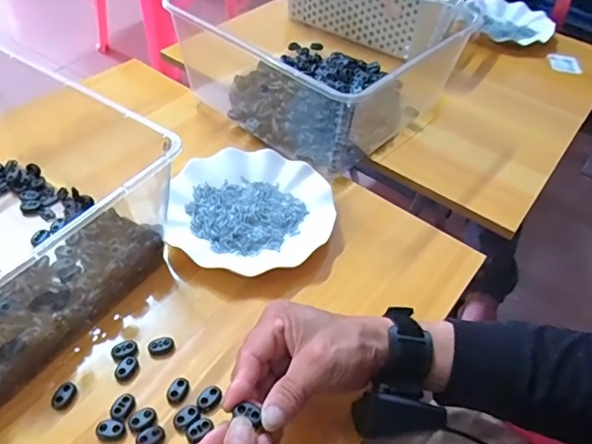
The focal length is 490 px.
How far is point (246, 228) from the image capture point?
1.727 feet

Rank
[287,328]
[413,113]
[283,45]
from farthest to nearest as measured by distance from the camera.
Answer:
[283,45] → [413,113] → [287,328]

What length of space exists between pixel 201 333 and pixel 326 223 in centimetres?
17.8

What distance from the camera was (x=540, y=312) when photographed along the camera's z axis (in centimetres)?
114.6

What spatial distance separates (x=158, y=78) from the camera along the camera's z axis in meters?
0.746

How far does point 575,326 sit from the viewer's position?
45.70 inches

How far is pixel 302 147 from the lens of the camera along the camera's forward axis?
0.627 m

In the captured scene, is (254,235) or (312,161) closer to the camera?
(254,235)

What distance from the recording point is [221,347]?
1.447 ft

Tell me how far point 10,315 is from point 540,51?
945 mm

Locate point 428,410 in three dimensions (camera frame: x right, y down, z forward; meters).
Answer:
(0.102, 0.145, 0.380)

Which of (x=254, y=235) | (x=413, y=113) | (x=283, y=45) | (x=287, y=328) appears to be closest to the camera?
(x=287, y=328)

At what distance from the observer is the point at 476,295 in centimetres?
96.6

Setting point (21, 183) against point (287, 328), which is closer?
point (287, 328)

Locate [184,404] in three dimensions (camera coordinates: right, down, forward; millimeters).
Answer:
(-91, 150, 404)

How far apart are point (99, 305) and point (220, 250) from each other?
124 millimetres

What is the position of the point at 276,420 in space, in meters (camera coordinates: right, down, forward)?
(-0.013, 0.132, 0.329)

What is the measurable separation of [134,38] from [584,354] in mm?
1608

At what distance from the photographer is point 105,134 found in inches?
23.97

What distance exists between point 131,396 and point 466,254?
37.3cm

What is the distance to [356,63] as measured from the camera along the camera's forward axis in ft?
2.501

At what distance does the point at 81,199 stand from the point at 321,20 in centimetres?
54.7

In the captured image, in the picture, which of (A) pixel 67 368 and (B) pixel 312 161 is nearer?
(A) pixel 67 368
